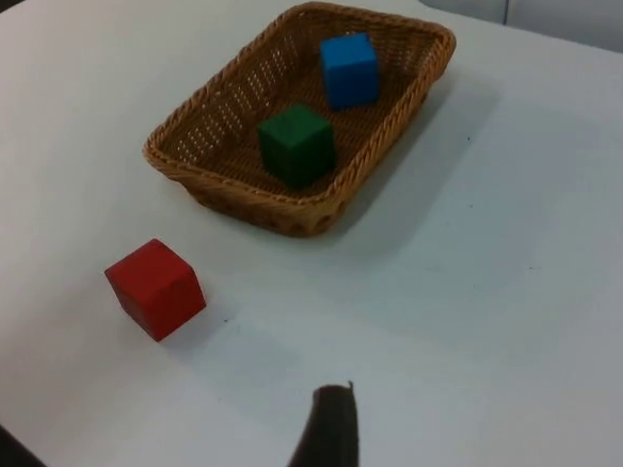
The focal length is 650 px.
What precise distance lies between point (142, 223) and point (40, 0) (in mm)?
529

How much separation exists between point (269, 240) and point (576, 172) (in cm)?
28.0

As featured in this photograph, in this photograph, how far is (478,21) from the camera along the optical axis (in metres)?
0.79

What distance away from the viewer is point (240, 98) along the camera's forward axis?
65.3 cm

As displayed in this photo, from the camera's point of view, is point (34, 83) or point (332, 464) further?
point (34, 83)

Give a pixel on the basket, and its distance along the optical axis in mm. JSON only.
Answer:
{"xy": [208, 111], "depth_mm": 621}

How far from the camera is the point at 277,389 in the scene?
0.46m

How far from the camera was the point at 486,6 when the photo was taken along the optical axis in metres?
0.81

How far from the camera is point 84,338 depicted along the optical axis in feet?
1.66

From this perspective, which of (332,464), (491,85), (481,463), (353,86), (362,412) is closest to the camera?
(332,464)

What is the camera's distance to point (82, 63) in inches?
31.68

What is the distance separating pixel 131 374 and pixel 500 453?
26.4 cm

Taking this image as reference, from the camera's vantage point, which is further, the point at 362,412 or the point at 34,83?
the point at 34,83

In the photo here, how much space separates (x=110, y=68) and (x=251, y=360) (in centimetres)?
47.2

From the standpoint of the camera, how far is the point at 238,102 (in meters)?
0.65

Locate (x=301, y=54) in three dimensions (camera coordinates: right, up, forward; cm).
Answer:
(-1.1, 19.6, 72.0)

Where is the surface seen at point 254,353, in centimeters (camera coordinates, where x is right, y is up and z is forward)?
(-4.3, -9.0, 48.2)

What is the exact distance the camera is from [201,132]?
616 mm
